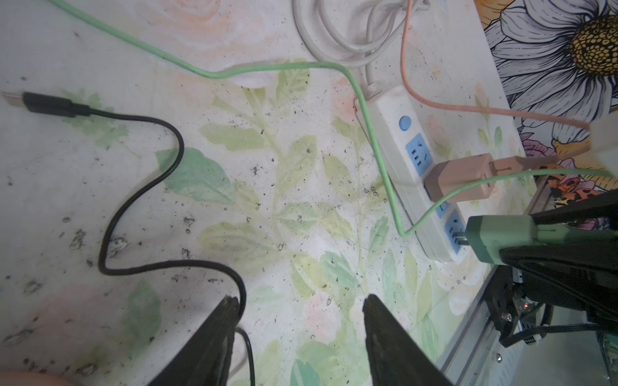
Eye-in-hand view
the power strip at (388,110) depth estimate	21 cm
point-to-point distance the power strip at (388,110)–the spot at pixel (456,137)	19 cm
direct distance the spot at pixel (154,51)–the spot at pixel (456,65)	43 cm
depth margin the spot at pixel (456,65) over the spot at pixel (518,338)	9 cm
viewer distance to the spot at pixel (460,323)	26 cm
